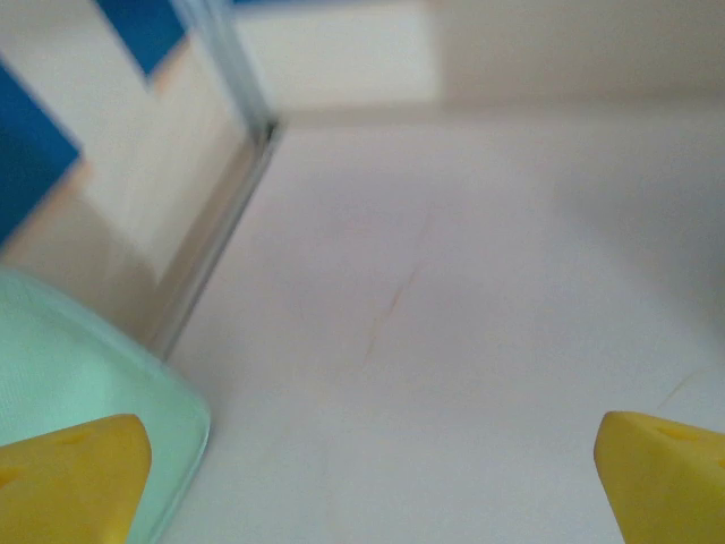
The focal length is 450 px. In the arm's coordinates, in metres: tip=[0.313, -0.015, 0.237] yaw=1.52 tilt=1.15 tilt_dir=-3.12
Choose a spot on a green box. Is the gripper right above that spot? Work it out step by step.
Green box: pixel (68, 374)
Going straight down, the gripper lands: below the picture
Offset right in the picture ~ -0.165 m
Offset up in the picture ~ 0.069 m
Picture right, in the arm's axes = (cos(yaw), sin(yaw)) = (cos(1.52), sin(1.52)) = (0.051, 0.999)
Picture up, in the arm's axes = (-sin(yaw), cos(yaw)) = (-0.999, 0.051)
Move = offset right * picture right + offset up * picture up = -0.165 * (0.051, 0.999) + 0.069 * (-0.999, 0.051) = (-0.077, -0.161) m
Target = tip + move = (0.313, -0.015) + (-0.077, -0.161) = (0.236, -0.176) m
Length of the move = sqrt((-0.077)**2 + (-0.161)**2) = 0.178 m
Lined up (within 0.02 m)? 0.178 >= 0.02, so no
